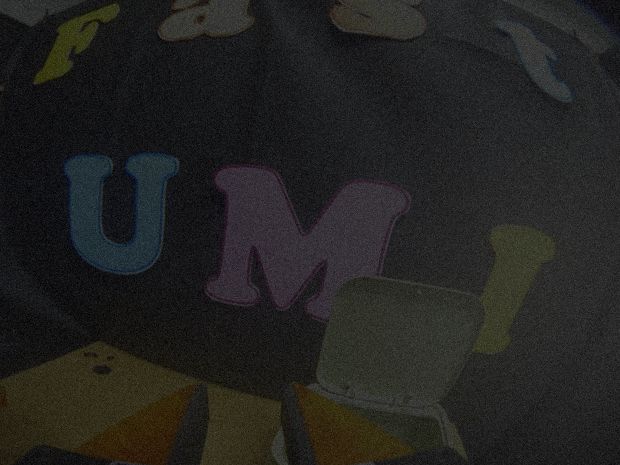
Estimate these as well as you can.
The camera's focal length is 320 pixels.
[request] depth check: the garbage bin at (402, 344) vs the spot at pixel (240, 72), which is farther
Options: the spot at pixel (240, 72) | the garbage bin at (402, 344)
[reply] the spot at pixel (240, 72)
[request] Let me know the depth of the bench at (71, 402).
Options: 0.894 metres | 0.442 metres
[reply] 0.442 metres
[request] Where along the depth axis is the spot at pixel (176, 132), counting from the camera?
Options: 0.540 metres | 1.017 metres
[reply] 0.540 metres
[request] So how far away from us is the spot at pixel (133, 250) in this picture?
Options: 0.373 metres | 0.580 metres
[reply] 0.580 metres
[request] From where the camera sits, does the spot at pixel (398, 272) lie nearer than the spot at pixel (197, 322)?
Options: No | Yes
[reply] Yes
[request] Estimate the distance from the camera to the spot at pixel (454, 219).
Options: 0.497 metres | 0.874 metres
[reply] 0.497 metres
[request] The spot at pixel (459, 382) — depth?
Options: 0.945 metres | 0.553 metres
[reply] 0.553 metres
